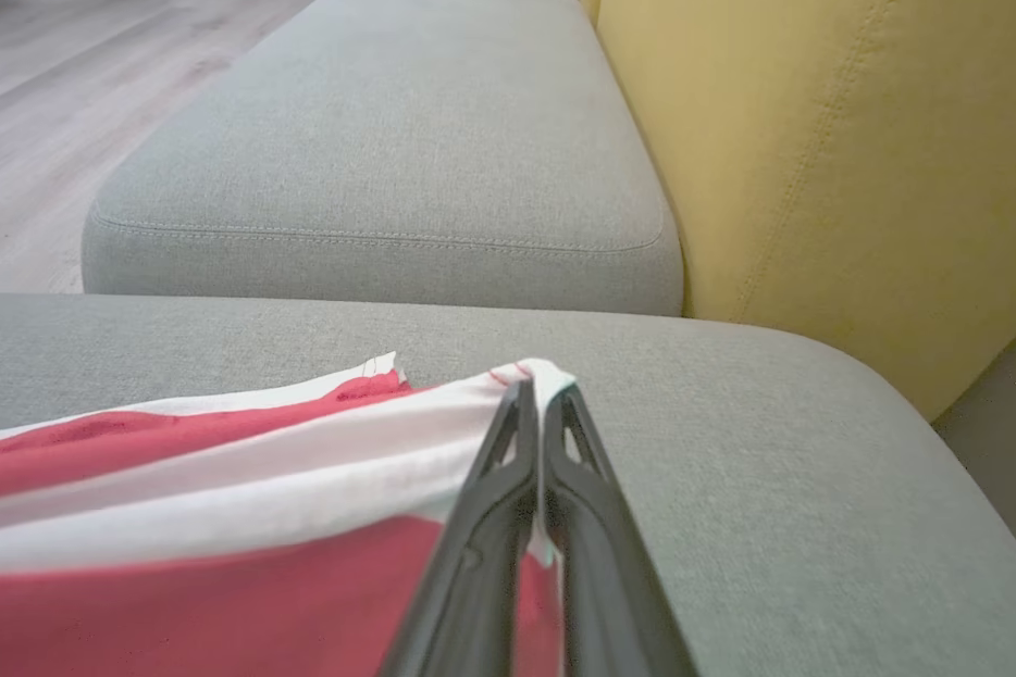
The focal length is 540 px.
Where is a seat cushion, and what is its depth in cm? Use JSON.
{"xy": [401, 164], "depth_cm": 49.1}
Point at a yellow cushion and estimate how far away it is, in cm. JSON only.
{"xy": [924, 85], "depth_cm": 32.8}
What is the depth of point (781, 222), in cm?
42.0
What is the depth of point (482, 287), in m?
0.471
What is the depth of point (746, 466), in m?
0.263
